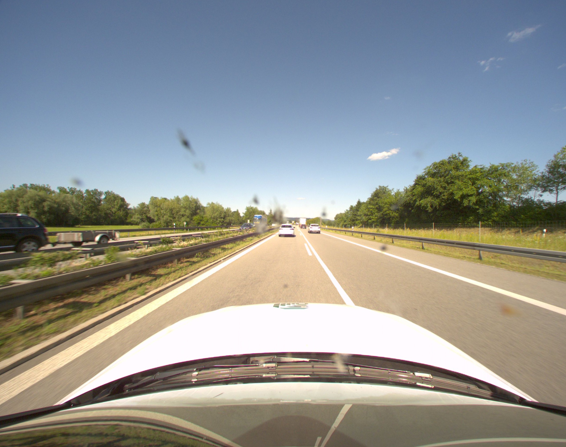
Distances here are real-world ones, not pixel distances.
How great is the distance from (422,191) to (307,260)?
174 ft

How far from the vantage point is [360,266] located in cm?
732

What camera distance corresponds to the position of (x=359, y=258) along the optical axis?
9.08 metres

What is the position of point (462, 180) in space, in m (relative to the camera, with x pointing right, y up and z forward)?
(35.07, 8.28, 40.93)

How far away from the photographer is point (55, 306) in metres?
3.68

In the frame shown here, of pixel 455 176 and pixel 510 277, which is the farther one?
pixel 455 176

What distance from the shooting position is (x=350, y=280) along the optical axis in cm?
561

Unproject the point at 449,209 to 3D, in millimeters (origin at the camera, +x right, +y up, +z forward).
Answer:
(35681, 2999, 45020)

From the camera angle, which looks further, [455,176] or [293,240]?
[455,176]

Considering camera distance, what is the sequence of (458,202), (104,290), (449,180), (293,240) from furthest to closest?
(449,180) > (458,202) > (293,240) > (104,290)

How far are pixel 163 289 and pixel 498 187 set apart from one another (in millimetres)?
48454

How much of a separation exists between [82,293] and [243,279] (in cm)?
323

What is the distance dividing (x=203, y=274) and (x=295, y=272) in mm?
2757

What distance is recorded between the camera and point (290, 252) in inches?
440

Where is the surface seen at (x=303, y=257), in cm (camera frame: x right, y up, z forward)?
(92, -148, 943)

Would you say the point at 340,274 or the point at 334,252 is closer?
the point at 340,274

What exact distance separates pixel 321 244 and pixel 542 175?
36889 mm

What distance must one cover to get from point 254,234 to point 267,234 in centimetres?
672

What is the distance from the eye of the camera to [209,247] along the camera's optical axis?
9160 mm

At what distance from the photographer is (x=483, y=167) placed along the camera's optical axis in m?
37.5

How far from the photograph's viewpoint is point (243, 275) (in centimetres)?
633

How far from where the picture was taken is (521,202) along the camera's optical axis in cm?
3122

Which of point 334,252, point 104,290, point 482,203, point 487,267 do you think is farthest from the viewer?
point 482,203
